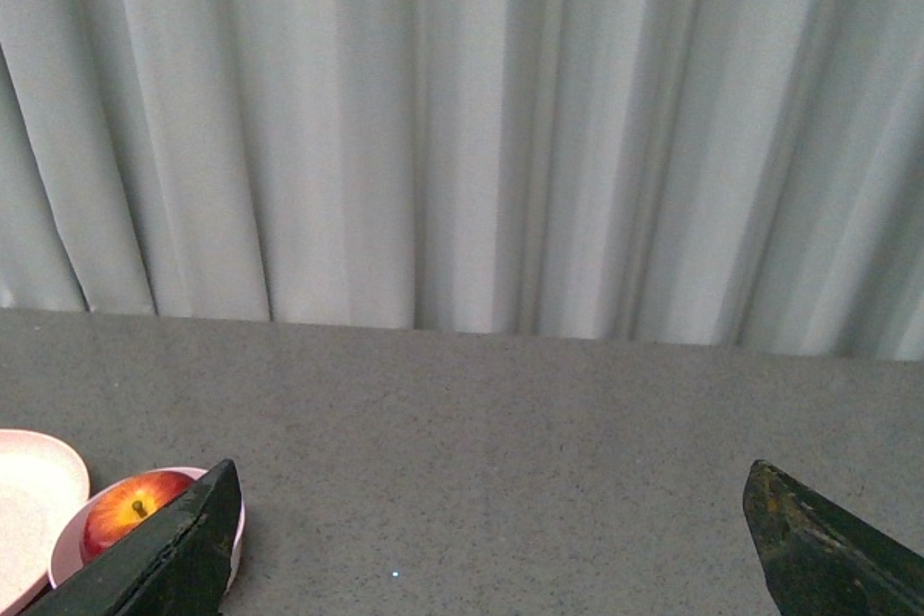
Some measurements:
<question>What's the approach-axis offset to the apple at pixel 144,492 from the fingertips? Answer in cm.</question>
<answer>21.7</answer>
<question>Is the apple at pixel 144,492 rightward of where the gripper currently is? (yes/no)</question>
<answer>No.</answer>
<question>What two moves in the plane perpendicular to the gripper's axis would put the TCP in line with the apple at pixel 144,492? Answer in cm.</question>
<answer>19.4 left and 21.7 down</answer>
